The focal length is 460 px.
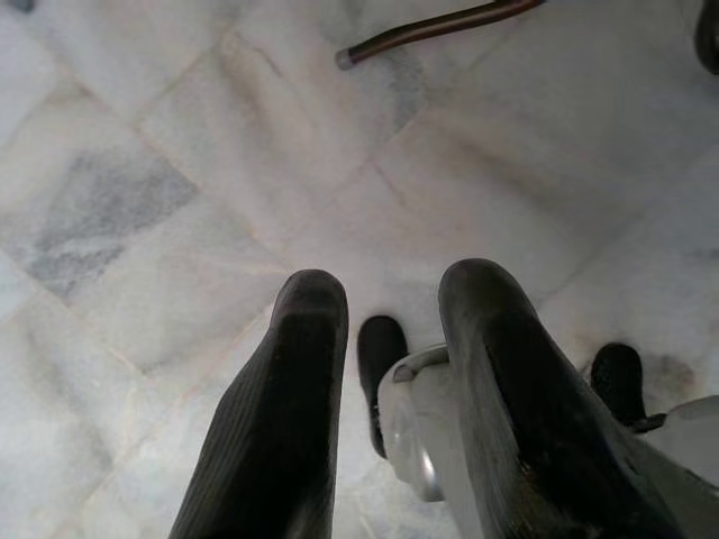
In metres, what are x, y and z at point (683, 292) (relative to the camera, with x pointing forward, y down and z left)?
(0.662, 0.039, -0.472)

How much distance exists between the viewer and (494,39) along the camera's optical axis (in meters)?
0.673

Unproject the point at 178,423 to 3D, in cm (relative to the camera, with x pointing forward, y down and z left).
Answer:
(64.2, 22.4, 25.9)

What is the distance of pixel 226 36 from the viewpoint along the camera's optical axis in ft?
2.183

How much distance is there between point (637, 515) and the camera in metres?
0.082

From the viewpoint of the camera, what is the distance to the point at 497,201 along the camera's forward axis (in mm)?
663

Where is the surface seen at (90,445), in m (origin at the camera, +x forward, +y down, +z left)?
(0.639, 0.254, 0.382)

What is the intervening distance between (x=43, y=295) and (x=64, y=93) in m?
0.293

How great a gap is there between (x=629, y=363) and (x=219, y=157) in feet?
2.148

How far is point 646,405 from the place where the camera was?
65.9 cm

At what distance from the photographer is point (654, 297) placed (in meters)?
0.661

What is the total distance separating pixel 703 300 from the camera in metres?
0.662

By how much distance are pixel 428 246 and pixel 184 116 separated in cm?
39.9

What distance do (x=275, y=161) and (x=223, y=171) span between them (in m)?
0.077

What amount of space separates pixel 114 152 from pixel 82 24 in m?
0.194

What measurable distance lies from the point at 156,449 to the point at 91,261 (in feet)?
0.930

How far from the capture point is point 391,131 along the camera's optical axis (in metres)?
0.664

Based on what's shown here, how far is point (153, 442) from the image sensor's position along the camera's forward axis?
640 mm
